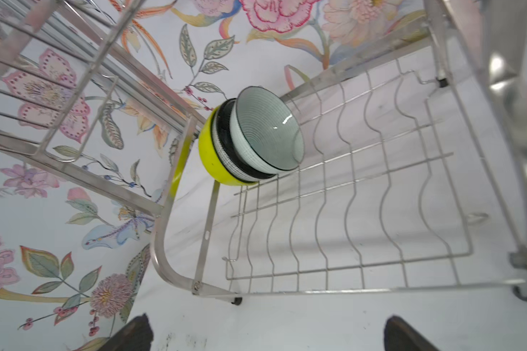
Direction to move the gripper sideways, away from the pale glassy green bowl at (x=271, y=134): left.
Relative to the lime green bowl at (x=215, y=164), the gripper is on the right.
